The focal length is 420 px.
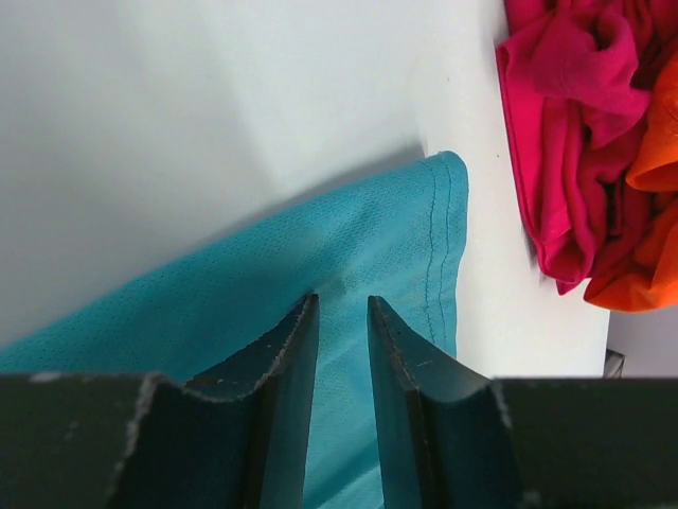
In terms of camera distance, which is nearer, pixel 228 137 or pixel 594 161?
pixel 228 137

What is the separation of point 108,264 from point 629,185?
0.253 m

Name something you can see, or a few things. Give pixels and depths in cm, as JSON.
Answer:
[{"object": "magenta cloth", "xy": [572, 128], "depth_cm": 21.6}]

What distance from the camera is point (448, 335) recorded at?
211 millimetres

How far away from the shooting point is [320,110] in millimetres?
137

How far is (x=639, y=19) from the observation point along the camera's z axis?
0.191 metres

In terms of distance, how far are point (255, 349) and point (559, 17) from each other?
0.195 meters

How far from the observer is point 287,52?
12.4 cm

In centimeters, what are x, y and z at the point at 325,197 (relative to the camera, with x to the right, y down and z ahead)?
(-0.6, -2.0, 14.1)

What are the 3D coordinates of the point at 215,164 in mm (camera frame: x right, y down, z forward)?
(-37, -26, 118)

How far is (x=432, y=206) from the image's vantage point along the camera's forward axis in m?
0.170

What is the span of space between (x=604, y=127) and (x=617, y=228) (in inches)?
3.47

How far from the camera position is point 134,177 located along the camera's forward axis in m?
0.105

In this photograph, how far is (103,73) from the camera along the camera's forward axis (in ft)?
0.312

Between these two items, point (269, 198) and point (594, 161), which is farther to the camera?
point (594, 161)

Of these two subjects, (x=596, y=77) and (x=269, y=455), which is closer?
(x=269, y=455)

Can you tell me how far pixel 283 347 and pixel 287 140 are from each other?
6.8 cm

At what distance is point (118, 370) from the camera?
111mm
